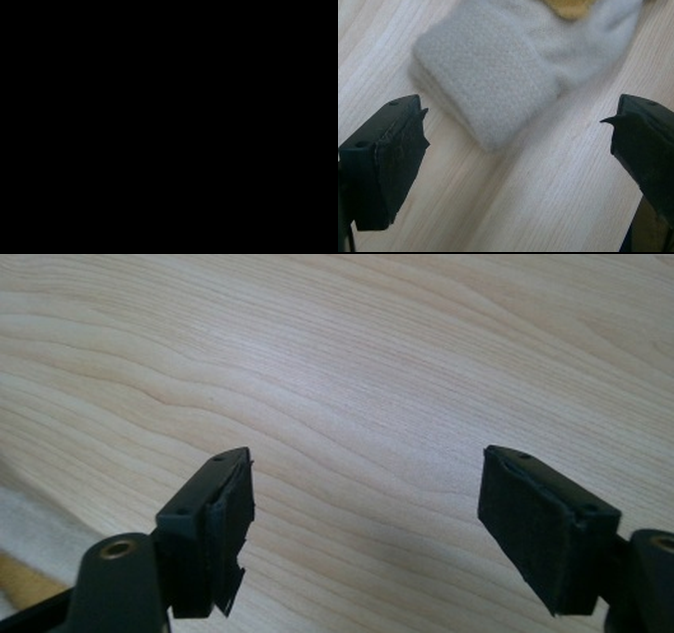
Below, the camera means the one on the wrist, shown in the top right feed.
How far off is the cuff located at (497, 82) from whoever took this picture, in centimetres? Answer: About 14.2 centimetres.
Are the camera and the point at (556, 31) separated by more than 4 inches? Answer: Yes.
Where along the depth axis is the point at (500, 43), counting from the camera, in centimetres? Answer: The camera is 14.2 centimetres from the point at (500, 43).
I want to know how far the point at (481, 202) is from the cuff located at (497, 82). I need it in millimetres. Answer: About 74 millimetres.
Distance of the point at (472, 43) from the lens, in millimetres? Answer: 142 millimetres or so.
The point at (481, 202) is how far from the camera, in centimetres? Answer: Roughly 16.6 centimetres.
